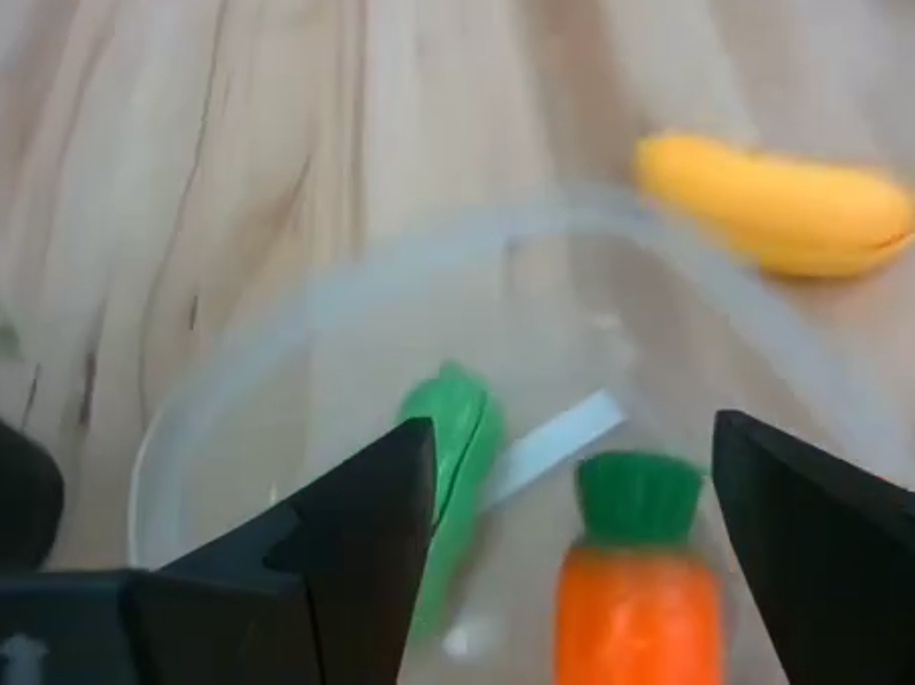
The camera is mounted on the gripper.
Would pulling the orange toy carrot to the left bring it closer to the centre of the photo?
Yes

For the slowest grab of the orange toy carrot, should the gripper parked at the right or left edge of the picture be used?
Left

